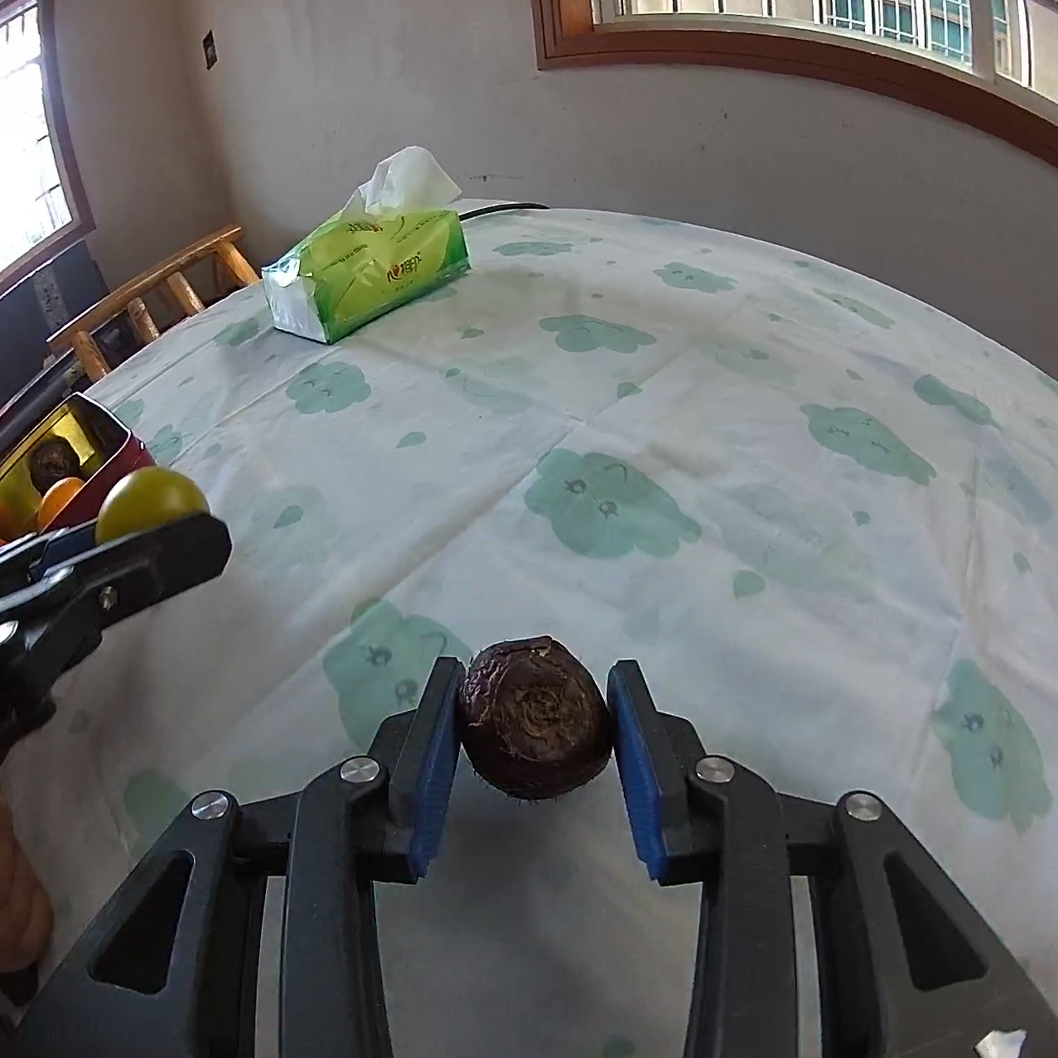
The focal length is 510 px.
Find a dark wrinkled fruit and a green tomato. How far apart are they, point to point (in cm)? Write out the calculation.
Dark wrinkled fruit: at (532, 715), depth ~ 9.8 cm
Green tomato: at (146, 499), depth ~ 10.7 cm
Offset across the image ~ 11.4 cm
Depth offset = 10.7 - 9.8 = 0.9 cm
Distance = sqrt(offset across the image**2 + depth offset**2) = sqrt(11.4**2 + 0.9**2) = 11.4 cm
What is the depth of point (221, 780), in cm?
12.2
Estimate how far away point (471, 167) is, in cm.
90.6
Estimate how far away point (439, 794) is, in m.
0.086
